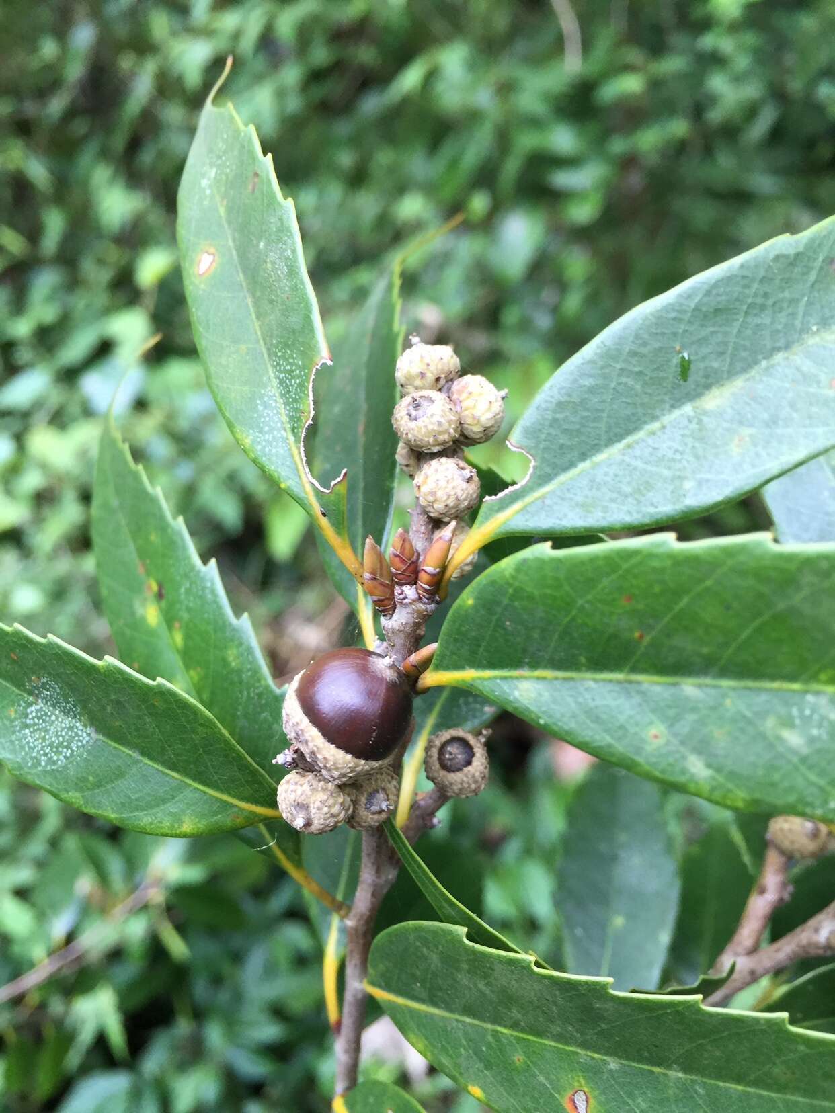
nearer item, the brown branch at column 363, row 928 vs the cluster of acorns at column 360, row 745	cluster of acorns
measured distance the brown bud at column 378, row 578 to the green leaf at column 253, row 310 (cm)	6.3
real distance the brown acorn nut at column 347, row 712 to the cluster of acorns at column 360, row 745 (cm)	0.6
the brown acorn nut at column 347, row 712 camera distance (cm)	18.5
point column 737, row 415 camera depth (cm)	18.0
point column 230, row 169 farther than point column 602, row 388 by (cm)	3.2
